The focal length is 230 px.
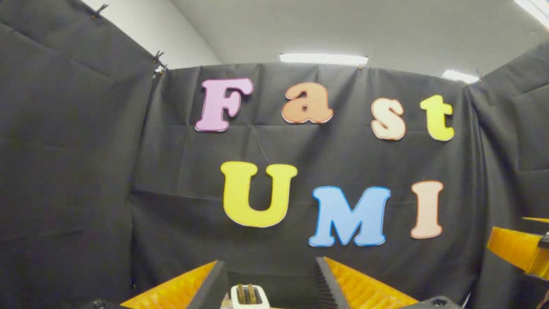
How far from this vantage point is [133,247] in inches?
40.45

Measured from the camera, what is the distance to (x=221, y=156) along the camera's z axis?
113.2 centimetres

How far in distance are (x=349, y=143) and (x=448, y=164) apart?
531 millimetres

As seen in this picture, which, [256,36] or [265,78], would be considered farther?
[256,36]

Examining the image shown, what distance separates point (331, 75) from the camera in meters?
1.149

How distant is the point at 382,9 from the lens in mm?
1920

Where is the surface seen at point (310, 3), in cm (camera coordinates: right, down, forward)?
(42.6, -205.8, 211.9)

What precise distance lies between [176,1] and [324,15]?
1931 millimetres

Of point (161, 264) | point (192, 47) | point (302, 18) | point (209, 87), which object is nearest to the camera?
point (161, 264)

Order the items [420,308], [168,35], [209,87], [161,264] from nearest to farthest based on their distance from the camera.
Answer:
[420,308] → [161,264] → [209,87] → [168,35]

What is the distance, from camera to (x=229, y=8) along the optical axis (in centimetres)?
231.9

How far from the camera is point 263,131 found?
114.1cm

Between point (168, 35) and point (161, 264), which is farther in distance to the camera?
point (168, 35)

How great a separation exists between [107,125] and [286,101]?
38.40 inches

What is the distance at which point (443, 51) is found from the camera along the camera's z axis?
2.217 meters

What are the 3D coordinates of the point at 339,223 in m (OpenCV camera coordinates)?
(0.299, 0.359, 0.972)

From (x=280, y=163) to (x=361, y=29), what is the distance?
2.609 m

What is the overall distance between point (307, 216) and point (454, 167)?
0.783 m

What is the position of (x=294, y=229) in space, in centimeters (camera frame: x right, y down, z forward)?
(9.3, 39.3, 100.0)

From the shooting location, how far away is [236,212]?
1.037m

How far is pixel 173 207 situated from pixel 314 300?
0.917 meters

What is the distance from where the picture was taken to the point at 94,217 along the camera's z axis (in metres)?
0.804
